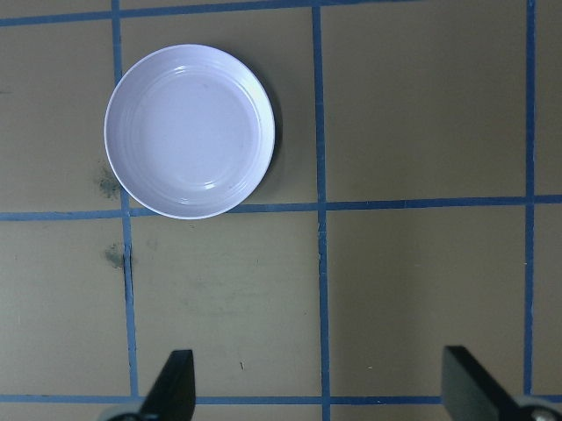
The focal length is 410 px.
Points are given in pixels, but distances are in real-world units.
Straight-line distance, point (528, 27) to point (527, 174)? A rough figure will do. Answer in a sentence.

It's about 17 cm.

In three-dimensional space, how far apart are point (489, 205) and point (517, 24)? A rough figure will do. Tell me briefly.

About 21 cm.

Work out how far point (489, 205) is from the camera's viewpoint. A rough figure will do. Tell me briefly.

Looks like 47 cm.

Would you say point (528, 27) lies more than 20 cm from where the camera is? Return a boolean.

true

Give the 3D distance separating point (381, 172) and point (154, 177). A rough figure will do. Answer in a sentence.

It's about 27 cm.

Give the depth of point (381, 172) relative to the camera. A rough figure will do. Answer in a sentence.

The camera is 48 cm from point (381, 172).

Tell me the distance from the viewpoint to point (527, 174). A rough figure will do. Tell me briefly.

Around 47 cm.

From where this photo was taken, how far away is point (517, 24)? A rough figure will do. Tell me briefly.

Roughly 46 cm from the viewpoint.

